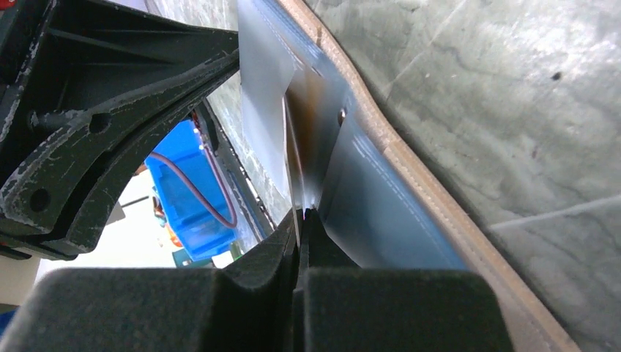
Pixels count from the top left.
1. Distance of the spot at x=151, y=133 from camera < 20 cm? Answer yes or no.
Yes.
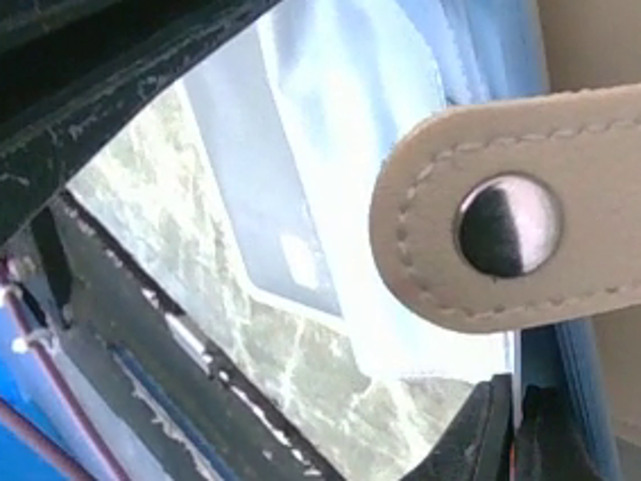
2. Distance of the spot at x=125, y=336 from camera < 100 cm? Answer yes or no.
Yes.
